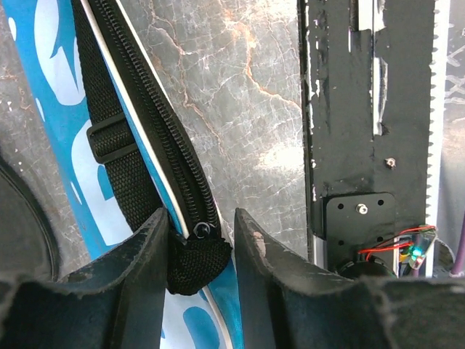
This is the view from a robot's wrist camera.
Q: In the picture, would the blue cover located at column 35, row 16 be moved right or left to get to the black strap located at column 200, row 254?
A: Right.
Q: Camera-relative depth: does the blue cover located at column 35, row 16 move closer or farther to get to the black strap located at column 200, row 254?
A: Closer.
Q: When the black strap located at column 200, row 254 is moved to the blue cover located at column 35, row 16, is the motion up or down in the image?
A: Up.
